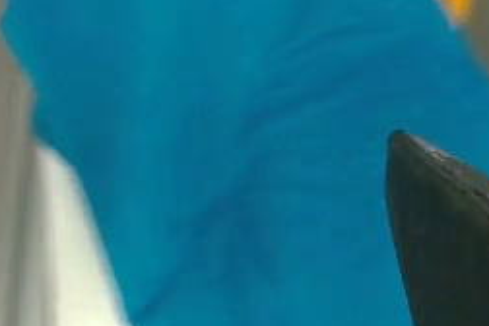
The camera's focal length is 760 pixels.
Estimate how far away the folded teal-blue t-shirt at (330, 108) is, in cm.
28.1
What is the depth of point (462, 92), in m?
0.266
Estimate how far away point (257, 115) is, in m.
0.286
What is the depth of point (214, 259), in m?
0.274
